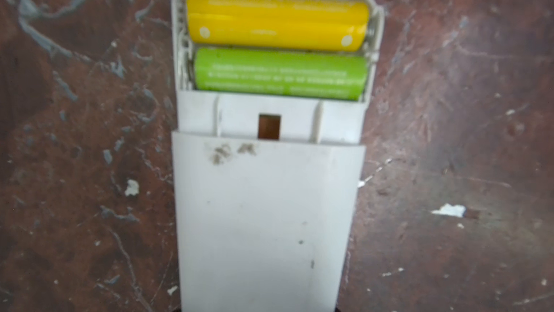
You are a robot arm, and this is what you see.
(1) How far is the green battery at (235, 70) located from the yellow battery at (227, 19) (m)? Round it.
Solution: 0.01 meters
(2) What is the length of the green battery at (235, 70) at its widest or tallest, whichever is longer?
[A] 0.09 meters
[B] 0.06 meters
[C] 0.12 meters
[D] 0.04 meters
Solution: [D] 0.04 meters
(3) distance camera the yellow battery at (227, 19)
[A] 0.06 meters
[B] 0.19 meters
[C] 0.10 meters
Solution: [A] 0.06 meters
